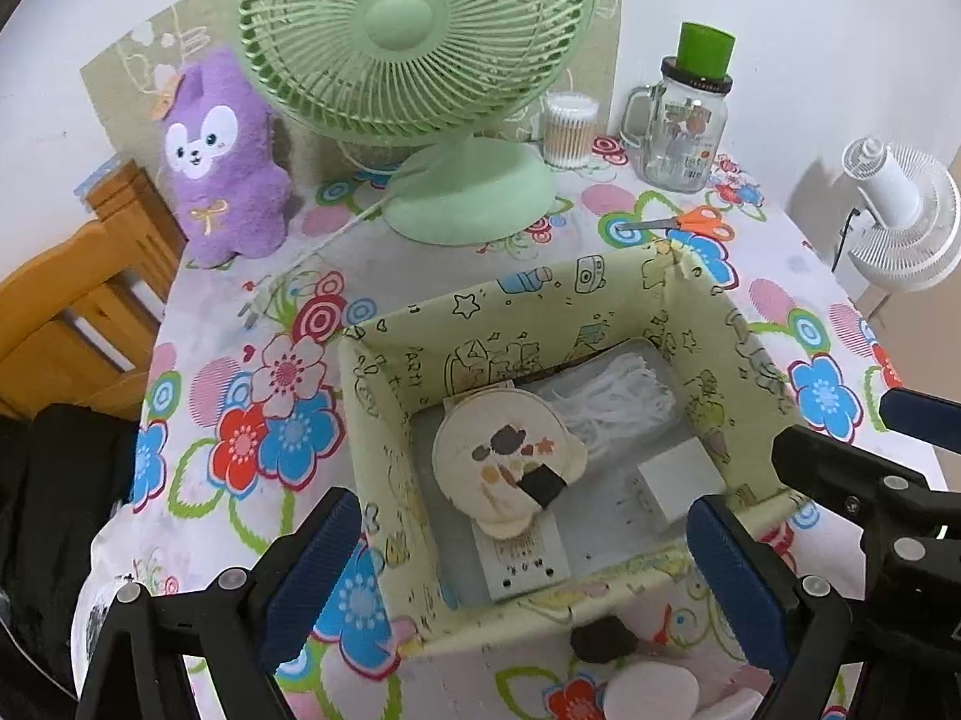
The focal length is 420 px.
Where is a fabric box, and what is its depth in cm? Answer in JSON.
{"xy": [381, 377], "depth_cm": 20.7}
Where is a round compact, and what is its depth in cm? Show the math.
Position in the image: (507, 462)
Opposite edges: (452, 503), (550, 408)
Size in pixels = sqrt((550 - 452)^2 + (503 - 408)^2) = 136 px
Real size ≈ 7.3 cm
Distance from the camera = focal length * real size / size in pixels = 420 * 7.3 / 136 = 22.5 cm
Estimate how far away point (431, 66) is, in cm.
18.2
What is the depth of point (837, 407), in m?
0.275
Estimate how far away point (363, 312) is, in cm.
31.9
